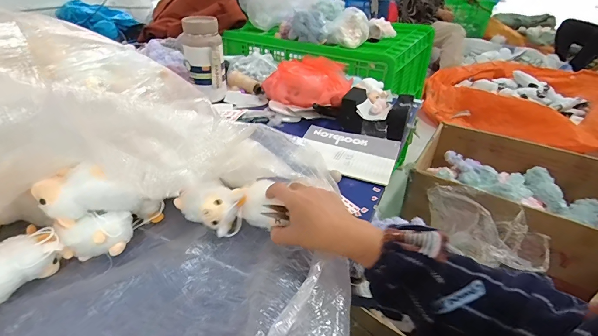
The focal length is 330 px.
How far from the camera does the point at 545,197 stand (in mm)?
1211

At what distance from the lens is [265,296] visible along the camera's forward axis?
355mm

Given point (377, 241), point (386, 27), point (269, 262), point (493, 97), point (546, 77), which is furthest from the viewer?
point (546, 77)

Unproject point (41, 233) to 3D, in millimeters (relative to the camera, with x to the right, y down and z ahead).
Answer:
(-303, 77, 382)

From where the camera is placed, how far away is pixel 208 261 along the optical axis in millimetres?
425

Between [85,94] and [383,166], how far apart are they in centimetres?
48.4

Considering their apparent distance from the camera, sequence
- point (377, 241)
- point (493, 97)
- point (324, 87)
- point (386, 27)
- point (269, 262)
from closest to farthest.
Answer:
point (377, 241) < point (269, 262) < point (324, 87) < point (386, 27) < point (493, 97)

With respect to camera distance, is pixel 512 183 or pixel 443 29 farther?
pixel 443 29

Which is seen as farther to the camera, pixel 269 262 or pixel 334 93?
pixel 334 93

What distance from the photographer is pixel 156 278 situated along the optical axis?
0.386m

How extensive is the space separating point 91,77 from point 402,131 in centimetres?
58.4

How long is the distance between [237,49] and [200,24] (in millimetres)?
402

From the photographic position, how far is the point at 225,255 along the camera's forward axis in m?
0.438

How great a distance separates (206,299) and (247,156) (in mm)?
194

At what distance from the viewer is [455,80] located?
240.8 centimetres

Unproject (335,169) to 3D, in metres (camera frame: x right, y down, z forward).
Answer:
(0.068, 0.003, 0.600)

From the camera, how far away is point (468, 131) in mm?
1358

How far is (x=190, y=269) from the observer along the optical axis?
0.407 metres

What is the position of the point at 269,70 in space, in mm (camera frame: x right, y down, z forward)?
(-91, -302, 1004)

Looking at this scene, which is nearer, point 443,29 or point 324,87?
point 324,87

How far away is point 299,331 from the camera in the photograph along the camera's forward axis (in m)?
0.316

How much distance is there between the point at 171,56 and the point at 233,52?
0.920 feet

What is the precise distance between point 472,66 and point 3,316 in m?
2.616
